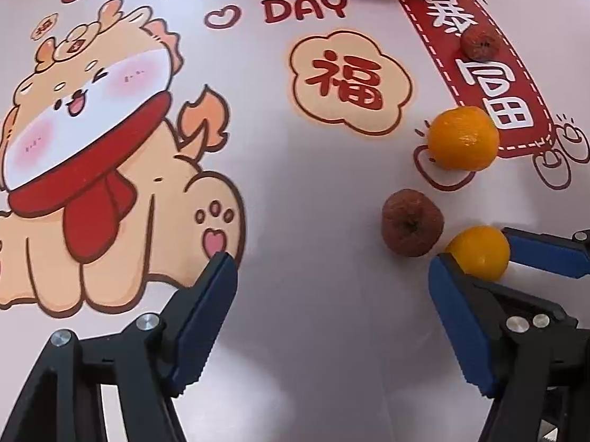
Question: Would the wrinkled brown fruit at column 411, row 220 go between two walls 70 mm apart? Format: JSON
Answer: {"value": true}

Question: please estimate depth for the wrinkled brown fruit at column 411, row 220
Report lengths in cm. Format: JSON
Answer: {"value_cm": 14}

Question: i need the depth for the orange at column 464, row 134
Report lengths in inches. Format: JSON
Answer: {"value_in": 6}

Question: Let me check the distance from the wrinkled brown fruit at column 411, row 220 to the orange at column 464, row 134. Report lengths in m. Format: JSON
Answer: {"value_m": 0.05}

